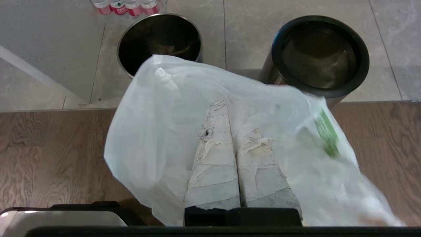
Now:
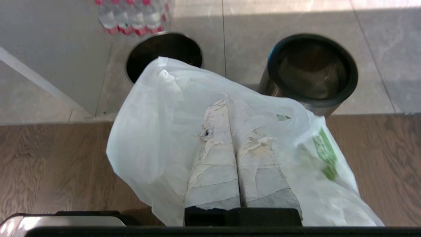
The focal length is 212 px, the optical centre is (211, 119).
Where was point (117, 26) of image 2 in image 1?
[109, 5]
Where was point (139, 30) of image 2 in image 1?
[133, 10]
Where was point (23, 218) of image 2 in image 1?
[17, 212]
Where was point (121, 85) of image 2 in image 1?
[116, 70]
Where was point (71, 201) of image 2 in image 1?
[69, 191]
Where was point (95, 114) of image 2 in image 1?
[89, 101]
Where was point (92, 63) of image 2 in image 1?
[84, 47]
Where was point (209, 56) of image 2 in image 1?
[208, 39]
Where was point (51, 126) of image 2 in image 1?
[44, 114]
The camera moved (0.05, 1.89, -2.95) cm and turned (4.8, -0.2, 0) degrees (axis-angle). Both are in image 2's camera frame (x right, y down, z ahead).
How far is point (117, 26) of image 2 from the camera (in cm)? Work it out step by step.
In image 1: (109, 5)
Lens distortion: small
With the camera's turn undone = (109, 5) rotated by (-4.8, 0.2, 0) degrees = (114, 27)
Parallax in x = 114 − 117 = -3 px, too small to triangulate
Depth ≈ 88.5 cm
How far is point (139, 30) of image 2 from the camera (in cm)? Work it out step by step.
In image 1: (133, 10)
Lens distortion: small
With the camera's turn undone = (133, 10) rotated by (-4.8, 0.2, 0) degrees = (137, 32)
Parallax in x = 137 − 139 = -2 px, too small to triangulate
Depth ≈ 89.3 cm
